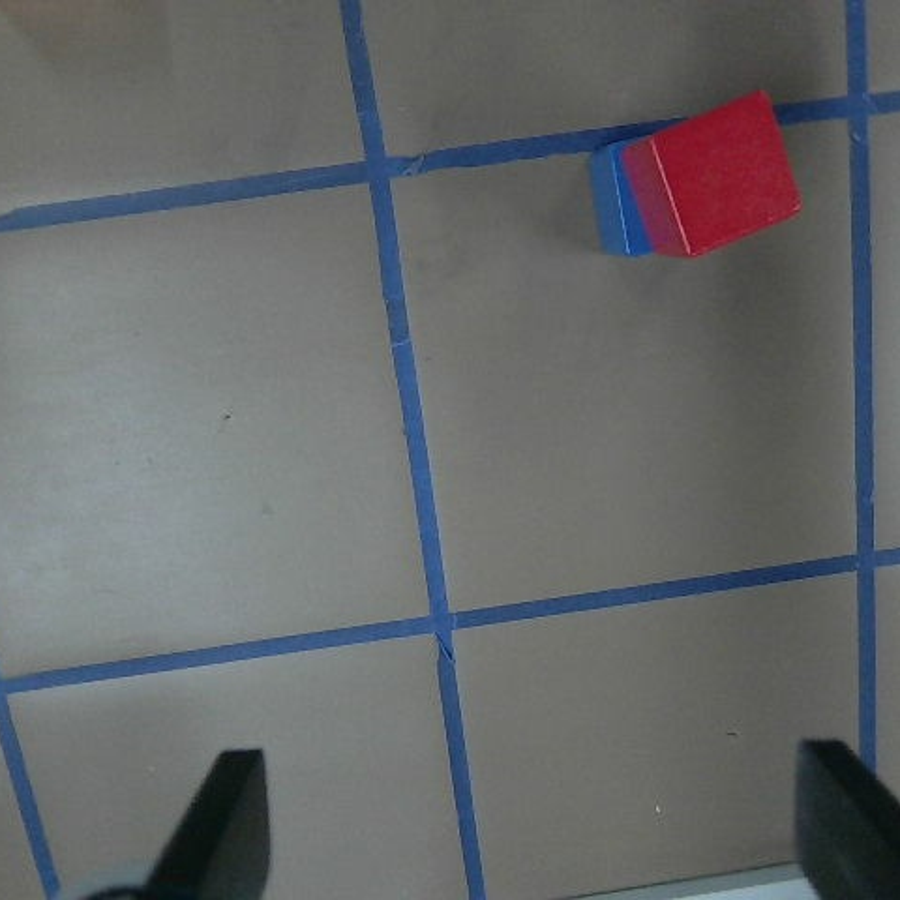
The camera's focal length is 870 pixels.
What move in the gripper's own frame would carry the fingertips to the red block at pixel 713,182, in cm? No need to be exact.

8 cm to the right, 14 cm up, 19 cm forward

Identify whether the end effector should move up or down in the wrist image to point at the blue block at pixel 621,229.

up

How far should you strafe to line up with the blue block at pixel 621,229, in cm? No need to be exact.

6 cm to the right

How far is the blue block at pixel 621,229 in front of your fingers, counting only the gripper's forward direction, in cm? No need to be exact.

24 cm

